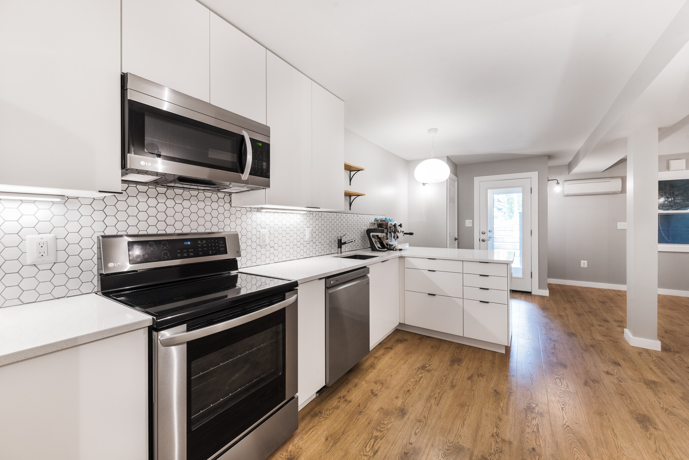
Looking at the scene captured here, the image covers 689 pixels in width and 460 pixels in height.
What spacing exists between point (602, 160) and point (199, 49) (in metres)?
5.27

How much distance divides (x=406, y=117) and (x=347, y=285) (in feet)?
6.34

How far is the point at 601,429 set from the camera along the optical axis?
1729mm

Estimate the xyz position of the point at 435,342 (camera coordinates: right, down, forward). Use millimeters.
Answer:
(949, 1163, 3004)

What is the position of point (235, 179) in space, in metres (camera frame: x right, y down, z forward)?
(-0.59, -0.27, 1.57)

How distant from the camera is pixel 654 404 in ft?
6.44

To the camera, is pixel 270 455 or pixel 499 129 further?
pixel 499 129

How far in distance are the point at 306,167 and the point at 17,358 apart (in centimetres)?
172

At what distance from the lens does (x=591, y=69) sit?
211cm

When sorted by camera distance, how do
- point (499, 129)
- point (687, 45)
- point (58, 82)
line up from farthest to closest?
1. point (499, 129)
2. point (687, 45)
3. point (58, 82)

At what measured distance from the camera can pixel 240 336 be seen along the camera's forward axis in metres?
1.31

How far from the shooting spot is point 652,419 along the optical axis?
1.82 metres

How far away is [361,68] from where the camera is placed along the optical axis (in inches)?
83.4

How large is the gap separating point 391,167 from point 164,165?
143 inches

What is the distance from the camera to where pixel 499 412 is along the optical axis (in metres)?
1.89

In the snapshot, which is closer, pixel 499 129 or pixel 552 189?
pixel 499 129

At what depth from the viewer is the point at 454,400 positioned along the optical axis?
6.64 ft

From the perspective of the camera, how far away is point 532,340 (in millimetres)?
3066

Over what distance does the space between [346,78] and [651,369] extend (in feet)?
11.4

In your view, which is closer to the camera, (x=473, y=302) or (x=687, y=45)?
(x=687, y=45)

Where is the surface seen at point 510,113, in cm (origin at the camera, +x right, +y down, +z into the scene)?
(169, -118, 295)

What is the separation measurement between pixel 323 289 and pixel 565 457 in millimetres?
1585

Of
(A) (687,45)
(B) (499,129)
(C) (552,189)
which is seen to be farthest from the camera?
(C) (552,189)
